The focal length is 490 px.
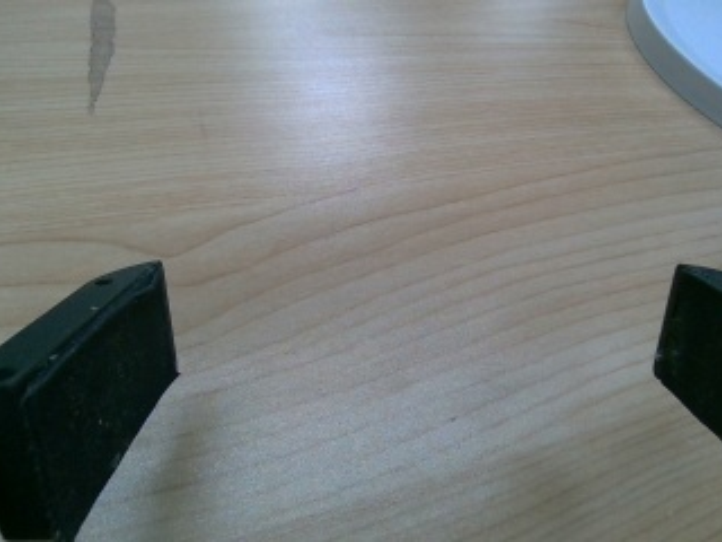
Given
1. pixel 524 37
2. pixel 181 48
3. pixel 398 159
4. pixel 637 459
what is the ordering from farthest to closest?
pixel 524 37, pixel 181 48, pixel 398 159, pixel 637 459

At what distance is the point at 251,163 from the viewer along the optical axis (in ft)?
0.512

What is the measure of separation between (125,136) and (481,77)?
13.6 cm

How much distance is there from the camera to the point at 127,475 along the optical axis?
10.0 centimetres

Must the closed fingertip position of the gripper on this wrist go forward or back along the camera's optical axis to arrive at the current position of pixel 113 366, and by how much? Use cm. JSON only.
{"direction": "back", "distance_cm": 4.0}

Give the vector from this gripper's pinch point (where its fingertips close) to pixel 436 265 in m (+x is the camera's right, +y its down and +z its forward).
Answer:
(0.011, -0.004, 0.029)

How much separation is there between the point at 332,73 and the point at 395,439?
0.140 metres

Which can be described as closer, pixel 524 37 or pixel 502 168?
pixel 502 168

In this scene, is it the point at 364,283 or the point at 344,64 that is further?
the point at 344,64

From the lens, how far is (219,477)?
0.102 meters

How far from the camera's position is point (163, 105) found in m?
0.168

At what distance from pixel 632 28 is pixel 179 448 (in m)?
0.263

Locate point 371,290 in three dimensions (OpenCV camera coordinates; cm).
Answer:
(0.3, 0.5, 13.3)

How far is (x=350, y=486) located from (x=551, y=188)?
0.116 metres

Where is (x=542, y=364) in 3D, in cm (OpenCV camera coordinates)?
(4.6, 2.4, 12.5)

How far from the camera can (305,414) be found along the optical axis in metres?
0.111

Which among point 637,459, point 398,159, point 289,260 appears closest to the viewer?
point 637,459

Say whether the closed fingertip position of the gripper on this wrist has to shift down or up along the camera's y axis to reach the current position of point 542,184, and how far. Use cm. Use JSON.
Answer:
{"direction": "up", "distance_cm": 3.1}

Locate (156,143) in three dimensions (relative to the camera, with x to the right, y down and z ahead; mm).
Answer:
(-65, -41, 157)

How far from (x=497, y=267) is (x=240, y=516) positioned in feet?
0.303

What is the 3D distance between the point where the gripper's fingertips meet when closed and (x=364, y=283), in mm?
25

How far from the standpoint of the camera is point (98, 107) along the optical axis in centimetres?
16.4

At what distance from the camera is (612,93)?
7.97 inches

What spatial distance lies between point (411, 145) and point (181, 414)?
0.112 m

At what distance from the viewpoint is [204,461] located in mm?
103

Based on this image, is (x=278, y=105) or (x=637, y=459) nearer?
(x=637, y=459)

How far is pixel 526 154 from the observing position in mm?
173
